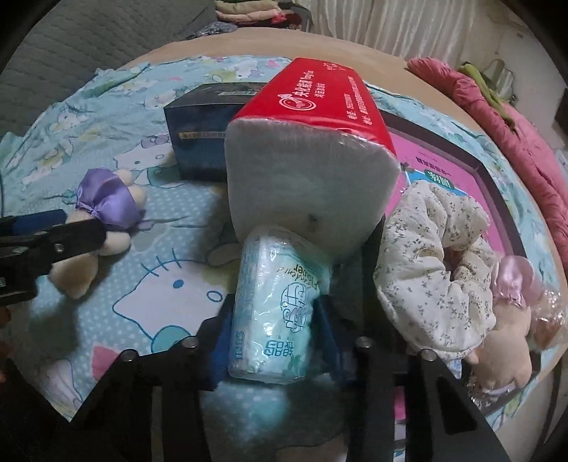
Is distance camera to the pale blue tissue pack near (277, 313) smaller than 2 inches?

No

From the floral scrunchie near (436, 269), how far is pixel (153, 93)?

17.6 inches

Which is farther away in this picture, pixel (278, 186) or pixel (416, 128)?

Pixel (416, 128)

What distance separates the red-wrapped tissue pack near (312, 149) from the camera?

3.0 inches

Pixel (355, 153) or pixel (278, 257): which one is farther away from the camera?

Pixel (278, 257)

What's the camera's distance to the floral scrunchie near (436, 269)?

3.2 inches

Pixel (140, 197) vs pixel (230, 401), which is nearer the lens?

Pixel (230, 401)

So how far is the pale blue tissue pack near (277, 313) from the red-wrapped tissue pack near (312, 149)?

2.8 inches

